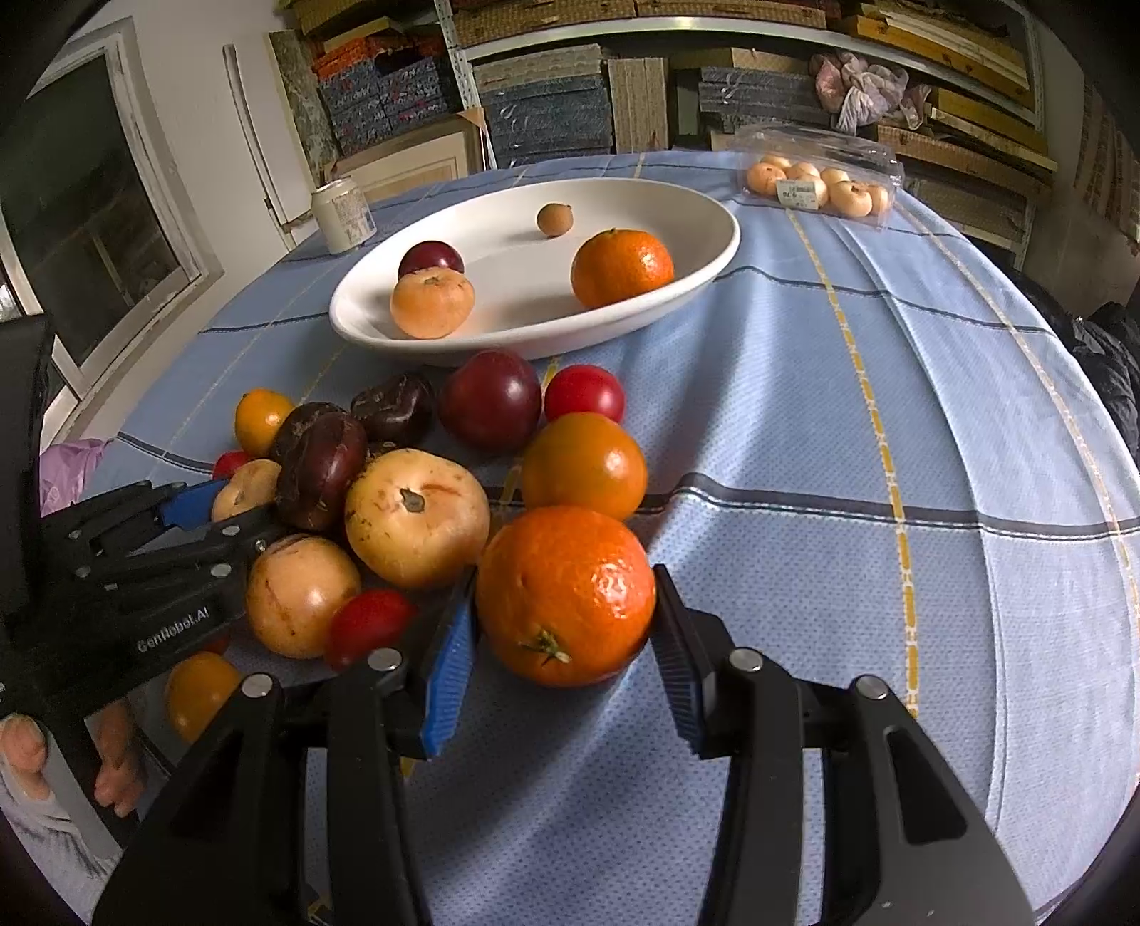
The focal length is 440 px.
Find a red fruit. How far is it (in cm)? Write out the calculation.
Location: (583, 387)
Opposite edges: (546, 392), (623, 394)
Span in pixels = sqrt((623 - 546)**2 + (394 - 392)**2) = 77 px
Actual span ~ 2.9 cm
Distance from the camera = focal length * actual span / span in pixels = 440 * 2.9 / 77 = 16.6 cm
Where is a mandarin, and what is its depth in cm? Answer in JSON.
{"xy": [563, 586], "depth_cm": 9.4}
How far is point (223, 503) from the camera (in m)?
0.150
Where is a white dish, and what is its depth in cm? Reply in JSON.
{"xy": [528, 310], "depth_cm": 23.6}
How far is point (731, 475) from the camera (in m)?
0.150
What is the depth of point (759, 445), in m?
0.158
